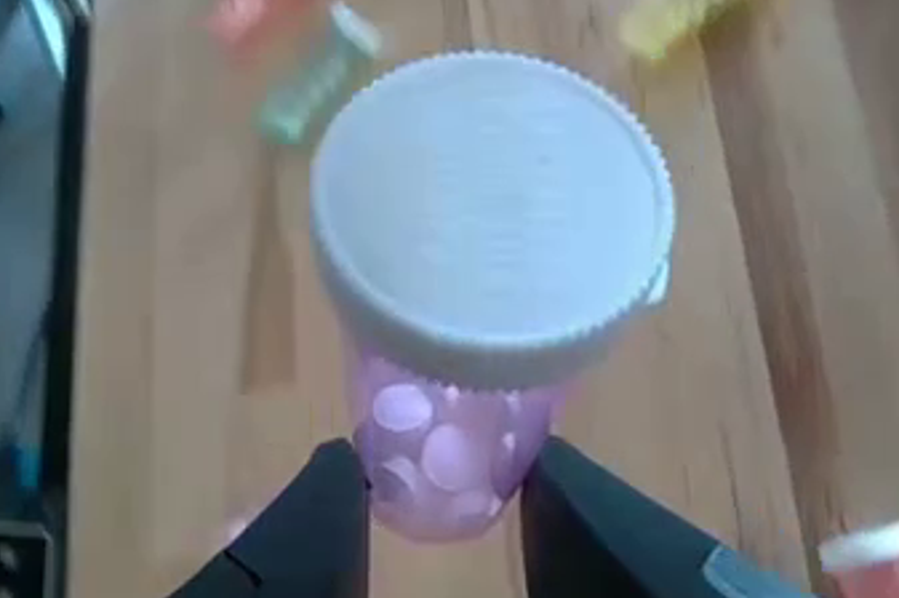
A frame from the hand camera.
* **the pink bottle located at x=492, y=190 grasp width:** 0.025 metres
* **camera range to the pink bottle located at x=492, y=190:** 0.067 metres
